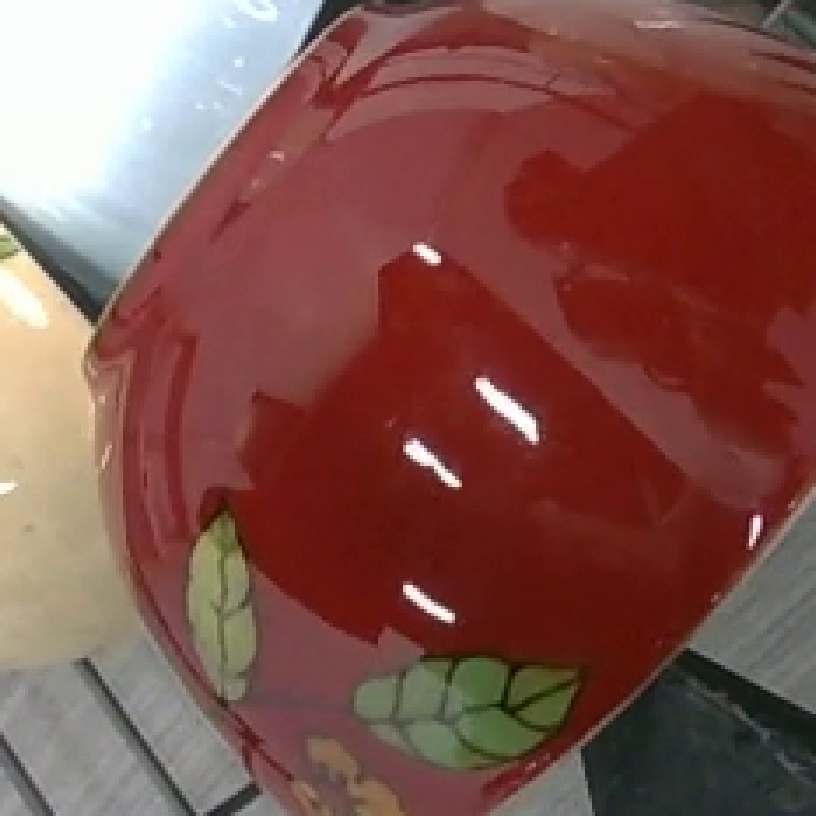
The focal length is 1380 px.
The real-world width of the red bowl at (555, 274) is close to 0.093 metres.
